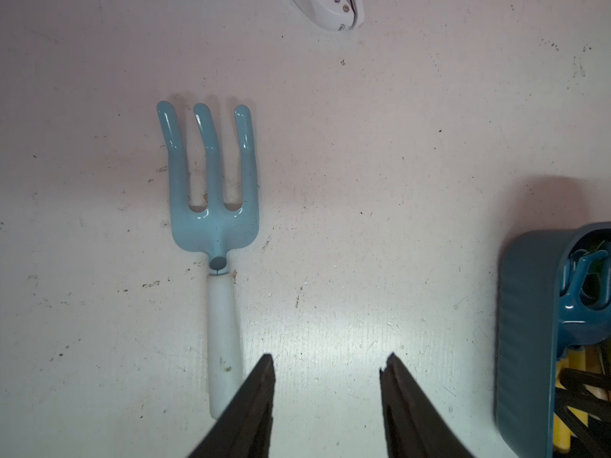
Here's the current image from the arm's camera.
> Which would the camera see as farther away: the point at (416,205) or the point at (140,231)? Use a full sentence.
Comparing the point at (416,205) with the point at (140,231), the object at greater depth is the point at (416,205).
> Range to the point at (224,86)? Roughly is fine. Tell me briefly.
The depth of the point at (224,86) is 8 inches.
> Estimate the camera's range to the point at (530,420). Roughly is fine. Tell me briefly.
The point at (530,420) sits 9 inches from the camera.
> Now find how far the point at (416,205) is from the point at (329,226). Roughly is fine. Use a full sentence.
The vector from the point at (329,226) to the point at (416,205) has a length of 3 inches.
